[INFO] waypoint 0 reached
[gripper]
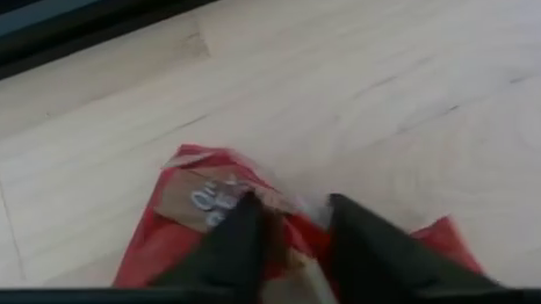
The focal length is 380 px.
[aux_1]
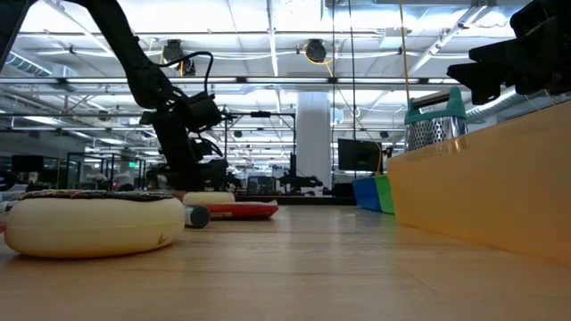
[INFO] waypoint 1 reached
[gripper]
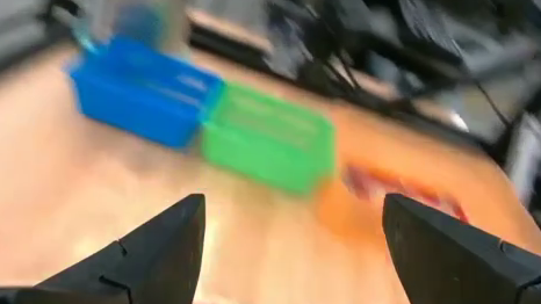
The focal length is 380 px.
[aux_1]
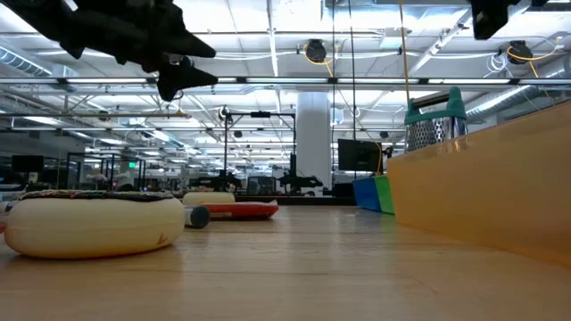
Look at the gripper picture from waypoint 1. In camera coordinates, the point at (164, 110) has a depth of 403 mm.
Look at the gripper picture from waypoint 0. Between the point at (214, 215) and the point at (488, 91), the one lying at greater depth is the point at (488, 91).
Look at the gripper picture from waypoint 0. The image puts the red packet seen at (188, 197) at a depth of 88 mm.
